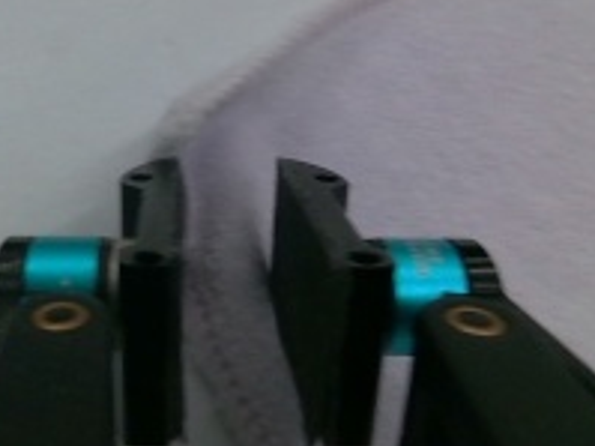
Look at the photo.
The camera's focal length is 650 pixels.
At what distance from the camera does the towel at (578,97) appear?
about 14.1 centimetres
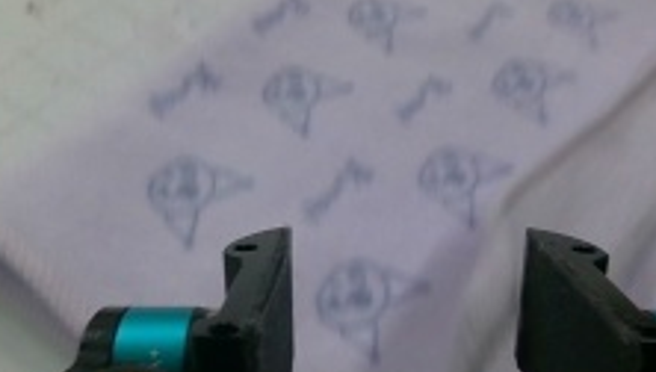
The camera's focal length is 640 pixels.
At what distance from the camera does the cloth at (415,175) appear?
about 20.4 centimetres
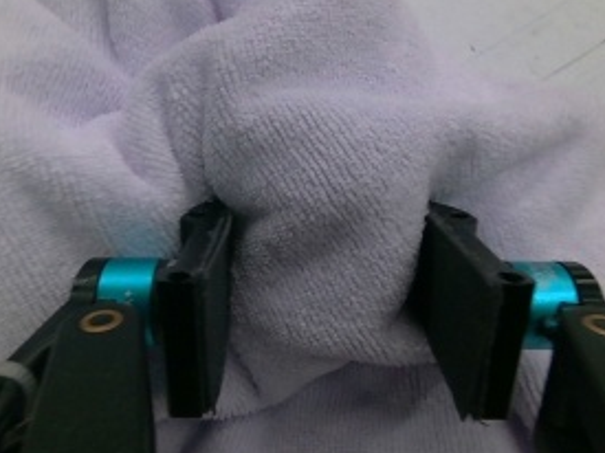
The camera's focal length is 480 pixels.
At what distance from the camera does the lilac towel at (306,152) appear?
about 8.6 centimetres
